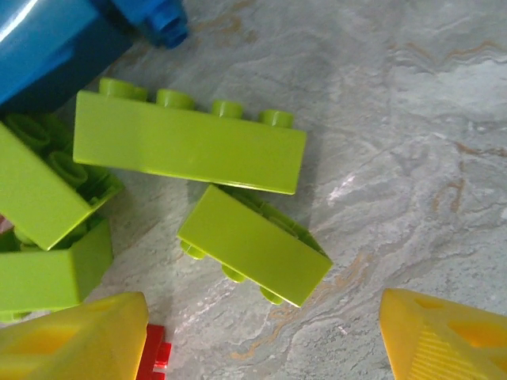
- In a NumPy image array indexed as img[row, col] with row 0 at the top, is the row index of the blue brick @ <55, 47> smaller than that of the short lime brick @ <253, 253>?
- Yes
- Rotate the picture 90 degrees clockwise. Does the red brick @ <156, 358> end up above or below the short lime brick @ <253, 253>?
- Above
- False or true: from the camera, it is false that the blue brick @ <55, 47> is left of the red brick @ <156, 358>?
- False
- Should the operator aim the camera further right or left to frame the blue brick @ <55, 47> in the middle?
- Left
